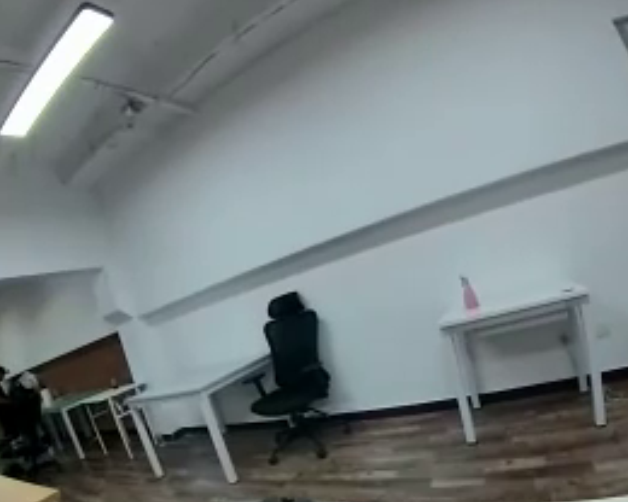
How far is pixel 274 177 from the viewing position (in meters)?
2.578

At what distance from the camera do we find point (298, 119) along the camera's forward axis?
247.5 cm

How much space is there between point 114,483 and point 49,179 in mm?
2798

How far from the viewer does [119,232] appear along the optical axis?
3.369m

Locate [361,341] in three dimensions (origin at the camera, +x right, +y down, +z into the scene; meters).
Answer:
(0.328, 0.614, 2.431)

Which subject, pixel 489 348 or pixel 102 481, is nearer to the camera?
pixel 489 348

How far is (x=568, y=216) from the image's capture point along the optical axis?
1.847 metres

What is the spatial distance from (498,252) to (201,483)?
241.4 cm

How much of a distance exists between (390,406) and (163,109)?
2.840 metres

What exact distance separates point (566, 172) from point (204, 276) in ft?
8.592

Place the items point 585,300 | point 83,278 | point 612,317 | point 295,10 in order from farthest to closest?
point 83,278 → point 295,10 → point 612,317 → point 585,300

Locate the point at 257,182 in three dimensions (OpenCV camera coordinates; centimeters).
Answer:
(-40.5, -50.2, 264.2)

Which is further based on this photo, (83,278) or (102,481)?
(83,278)

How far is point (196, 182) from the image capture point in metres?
2.884

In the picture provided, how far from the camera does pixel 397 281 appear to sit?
2.314 metres

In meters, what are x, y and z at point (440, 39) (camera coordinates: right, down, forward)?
(0.746, -1.276, 2.050)

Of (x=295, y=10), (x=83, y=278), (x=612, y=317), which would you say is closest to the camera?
(x=612, y=317)

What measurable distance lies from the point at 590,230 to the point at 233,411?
9.786 feet

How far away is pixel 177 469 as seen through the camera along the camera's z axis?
93.80 inches

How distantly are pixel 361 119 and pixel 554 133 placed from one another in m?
1.122

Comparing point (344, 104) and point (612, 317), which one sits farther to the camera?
point (344, 104)

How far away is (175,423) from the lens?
10.802 feet

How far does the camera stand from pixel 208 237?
9.409 ft
